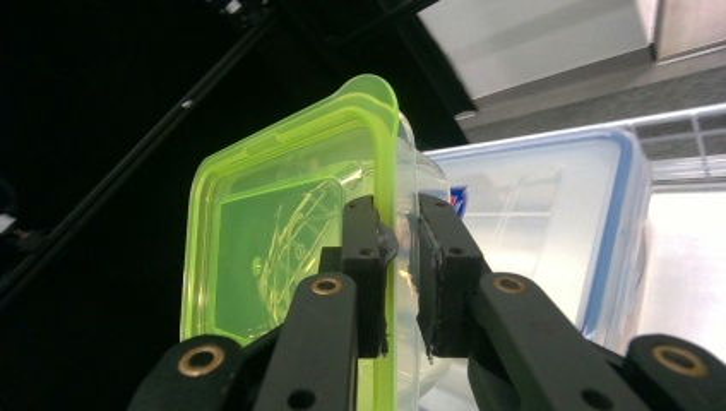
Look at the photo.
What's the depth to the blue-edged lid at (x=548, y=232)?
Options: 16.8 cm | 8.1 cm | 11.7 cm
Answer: 16.8 cm
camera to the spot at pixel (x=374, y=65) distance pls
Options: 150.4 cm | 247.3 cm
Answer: 150.4 cm
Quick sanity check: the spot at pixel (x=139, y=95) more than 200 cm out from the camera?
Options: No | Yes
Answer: No
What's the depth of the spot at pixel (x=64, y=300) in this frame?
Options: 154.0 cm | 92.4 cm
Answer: 92.4 cm
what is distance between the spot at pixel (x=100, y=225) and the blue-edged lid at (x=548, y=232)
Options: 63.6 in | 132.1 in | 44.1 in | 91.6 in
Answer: 44.1 in
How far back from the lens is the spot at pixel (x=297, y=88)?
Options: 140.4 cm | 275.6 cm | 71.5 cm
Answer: 140.4 cm
